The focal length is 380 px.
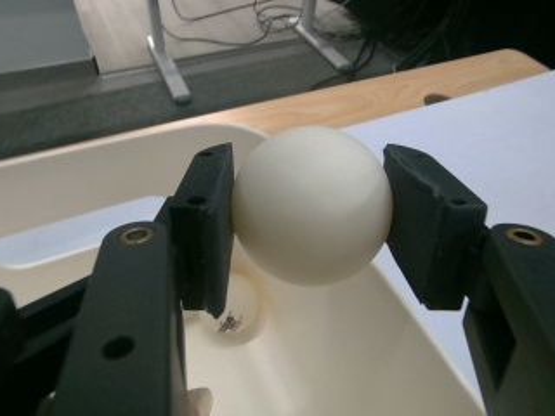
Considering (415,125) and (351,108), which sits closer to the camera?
(415,125)

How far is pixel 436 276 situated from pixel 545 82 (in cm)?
59.1

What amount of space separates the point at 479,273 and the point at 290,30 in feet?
7.182

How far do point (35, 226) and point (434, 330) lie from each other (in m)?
0.258

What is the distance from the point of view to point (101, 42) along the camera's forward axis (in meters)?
1.769

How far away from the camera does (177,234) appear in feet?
0.268

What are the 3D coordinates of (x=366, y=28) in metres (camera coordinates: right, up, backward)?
(0.471, 0.944, -1.962)

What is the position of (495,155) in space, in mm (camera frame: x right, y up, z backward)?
(240, 58, -409)

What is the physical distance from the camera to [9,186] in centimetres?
16.1

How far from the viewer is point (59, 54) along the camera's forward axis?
1.524m

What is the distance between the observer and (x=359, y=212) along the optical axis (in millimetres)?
101

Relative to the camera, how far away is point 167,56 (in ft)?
5.440

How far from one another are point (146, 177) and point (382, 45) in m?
2.077

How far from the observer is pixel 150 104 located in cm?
149.6

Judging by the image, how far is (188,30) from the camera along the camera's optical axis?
193.2cm

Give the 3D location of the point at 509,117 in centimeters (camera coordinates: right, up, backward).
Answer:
(28.8, 11.3, -46.0)

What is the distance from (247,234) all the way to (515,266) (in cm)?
6.4

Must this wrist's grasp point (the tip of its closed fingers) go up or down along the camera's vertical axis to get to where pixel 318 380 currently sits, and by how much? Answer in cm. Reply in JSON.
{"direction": "down", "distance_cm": 10.1}

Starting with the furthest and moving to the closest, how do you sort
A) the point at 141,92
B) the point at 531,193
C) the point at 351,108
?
the point at 141,92 > the point at 351,108 > the point at 531,193

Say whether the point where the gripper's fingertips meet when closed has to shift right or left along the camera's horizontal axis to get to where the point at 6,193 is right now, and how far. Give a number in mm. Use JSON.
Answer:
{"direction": "left", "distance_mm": 123}

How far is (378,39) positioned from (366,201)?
2103mm

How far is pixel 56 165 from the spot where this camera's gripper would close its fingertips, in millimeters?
118

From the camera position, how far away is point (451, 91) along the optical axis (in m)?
0.532

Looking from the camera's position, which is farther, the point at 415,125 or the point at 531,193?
the point at 415,125

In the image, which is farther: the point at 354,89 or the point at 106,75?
the point at 106,75

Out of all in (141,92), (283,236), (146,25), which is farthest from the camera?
(146,25)

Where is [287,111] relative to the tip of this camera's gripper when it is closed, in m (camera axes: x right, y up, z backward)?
(0.005, 0.114, -0.356)
